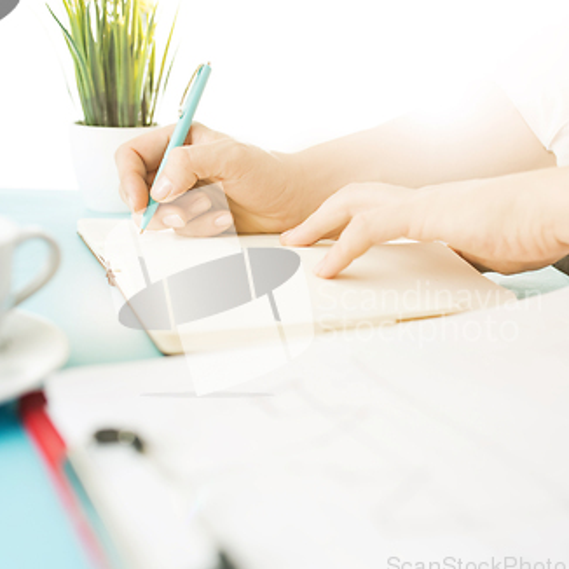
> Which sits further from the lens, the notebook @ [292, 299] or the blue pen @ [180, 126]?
The blue pen is farther.
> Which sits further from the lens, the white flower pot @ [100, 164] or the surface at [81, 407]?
The white flower pot @ [100, 164] is farther.
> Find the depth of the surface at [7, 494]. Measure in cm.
Estimated at 34.5 cm.
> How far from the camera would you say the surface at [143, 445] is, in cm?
Estimated at 34.7 cm.
